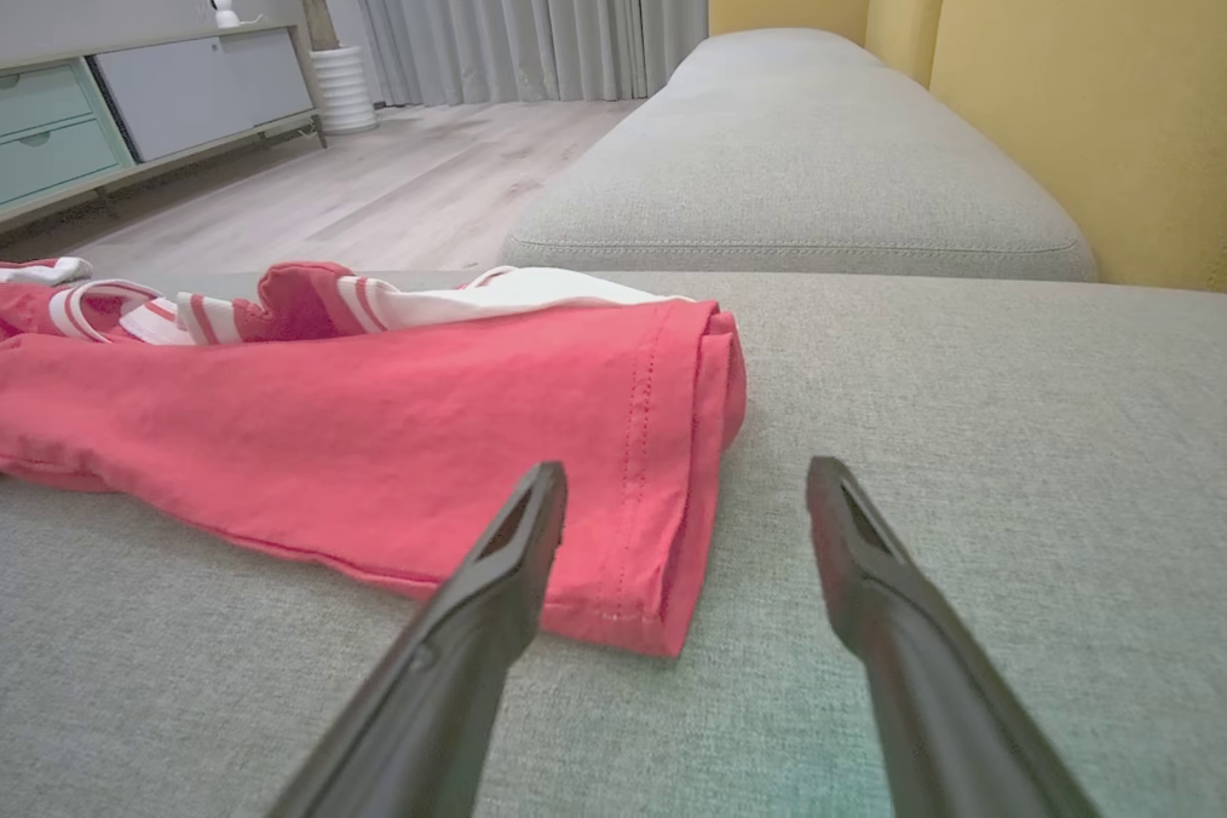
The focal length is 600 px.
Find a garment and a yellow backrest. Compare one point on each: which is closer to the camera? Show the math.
Garment: at (340, 447), depth ~ 17.6 cm
Yellow backrest: at (1205, 84), depth ~ 42.9 cm
Compare the depths: 17.6 < 42.9
Closer to the camera: garment
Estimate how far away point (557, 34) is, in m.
3.238
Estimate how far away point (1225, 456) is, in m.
0.201
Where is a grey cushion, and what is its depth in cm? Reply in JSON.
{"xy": [1146, 459], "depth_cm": 20.0}
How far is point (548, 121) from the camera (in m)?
2.877
